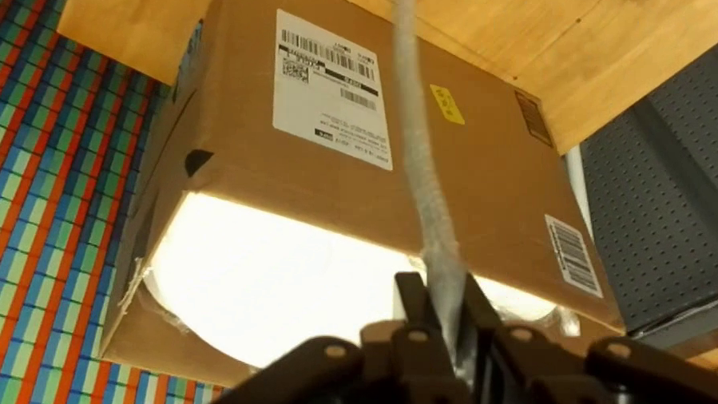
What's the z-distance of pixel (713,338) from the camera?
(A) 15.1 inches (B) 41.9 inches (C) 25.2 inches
(B)
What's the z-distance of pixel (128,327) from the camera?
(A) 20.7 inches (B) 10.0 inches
(A)
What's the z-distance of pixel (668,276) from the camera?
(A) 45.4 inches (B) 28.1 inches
(A)
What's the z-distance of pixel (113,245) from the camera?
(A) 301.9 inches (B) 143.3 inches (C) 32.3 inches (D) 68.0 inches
(C)
